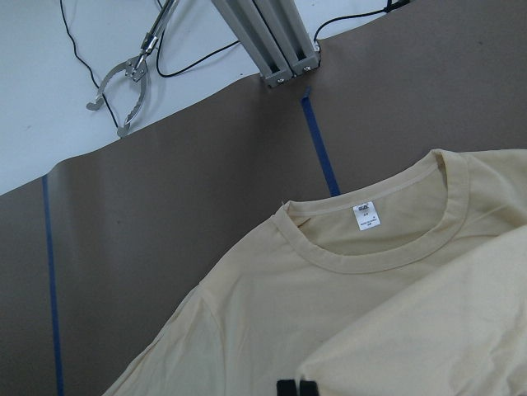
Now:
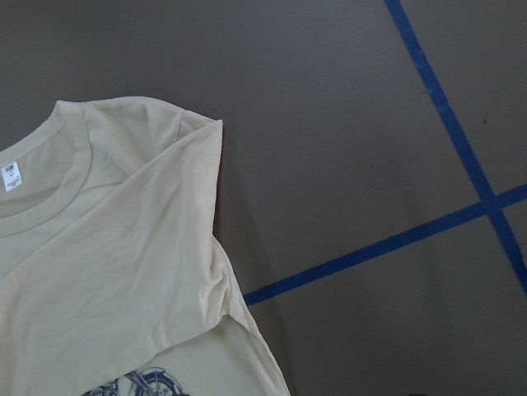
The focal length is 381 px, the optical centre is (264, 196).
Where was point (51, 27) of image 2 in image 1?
[415, 81]
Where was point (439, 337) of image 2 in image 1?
out of view
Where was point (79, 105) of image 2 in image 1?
[459, 154]
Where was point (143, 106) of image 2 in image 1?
out of view
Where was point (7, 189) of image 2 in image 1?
[362, 228]
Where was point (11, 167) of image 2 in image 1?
[366, 207]
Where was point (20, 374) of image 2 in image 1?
out of view
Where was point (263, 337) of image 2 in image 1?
out of view
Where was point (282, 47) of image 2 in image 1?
out of view
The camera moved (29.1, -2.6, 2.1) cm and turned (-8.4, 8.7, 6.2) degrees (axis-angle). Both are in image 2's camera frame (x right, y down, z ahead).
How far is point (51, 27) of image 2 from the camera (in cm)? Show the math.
Same point in image 1: (415, 81)
Lens distortion: small
With the camera's turn undone = (415, 81) rotated by (8.4, -8.7, -6.2) degrees = (342, 11)
Parallax in x = 342 - 51 = 291 px
Pixels from centre = 342 - 264 = 78 px
Depth = (focal length × move right - pixels from centre × move ahead) / parallax = (381 × 29.1 - 78 × 2.1) / 291 = (11087.1 - 163.8) / 291 = 10923.3 / 291 = 37.5 cm
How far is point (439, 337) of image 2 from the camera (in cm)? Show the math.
Same point in image 1: out of view, so can't triangulate
Depth ≈ 27.6 cm
